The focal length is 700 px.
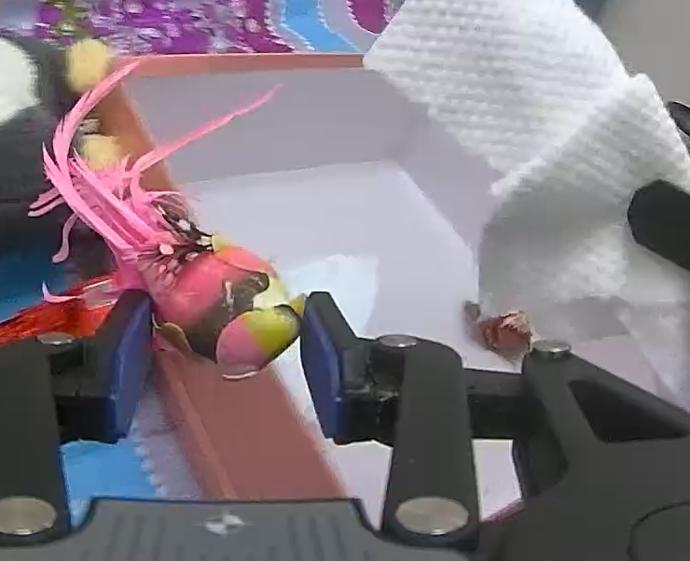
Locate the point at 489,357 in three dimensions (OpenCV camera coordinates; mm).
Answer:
(111, 62, 531)

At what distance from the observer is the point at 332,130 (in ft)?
1.89

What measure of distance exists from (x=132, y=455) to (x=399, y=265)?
10.78 inches

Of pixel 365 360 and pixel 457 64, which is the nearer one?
pixel 365 360

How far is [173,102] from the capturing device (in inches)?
17.97

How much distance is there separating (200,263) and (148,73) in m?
0.32

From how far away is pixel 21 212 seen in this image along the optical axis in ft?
1.16

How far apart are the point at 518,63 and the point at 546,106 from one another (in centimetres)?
1.4

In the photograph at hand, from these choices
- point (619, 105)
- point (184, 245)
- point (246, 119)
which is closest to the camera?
point (184, 245)

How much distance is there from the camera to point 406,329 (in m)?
0.52

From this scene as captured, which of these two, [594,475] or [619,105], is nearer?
[594,475]

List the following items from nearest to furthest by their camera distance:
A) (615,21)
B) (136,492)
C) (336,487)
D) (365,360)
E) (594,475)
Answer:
(594,475), (365,360), (336,487), (136,492), (615,21)

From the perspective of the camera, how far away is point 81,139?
15.34 inches

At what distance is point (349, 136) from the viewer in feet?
1.96

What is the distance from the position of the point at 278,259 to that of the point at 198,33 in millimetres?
270

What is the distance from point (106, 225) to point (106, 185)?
0.038 ft

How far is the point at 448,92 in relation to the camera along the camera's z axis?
0.605 ft

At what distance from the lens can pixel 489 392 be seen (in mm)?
106

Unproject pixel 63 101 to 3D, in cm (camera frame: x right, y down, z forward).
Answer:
(-18.3, -11.4, 41.9)

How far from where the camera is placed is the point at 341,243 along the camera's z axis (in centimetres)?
55.9

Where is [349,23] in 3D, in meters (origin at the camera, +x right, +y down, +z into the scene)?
(0.010, -0.312, 0.817)

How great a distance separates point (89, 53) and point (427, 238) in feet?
1.05

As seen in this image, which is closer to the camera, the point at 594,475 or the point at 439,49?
the point at 594,475
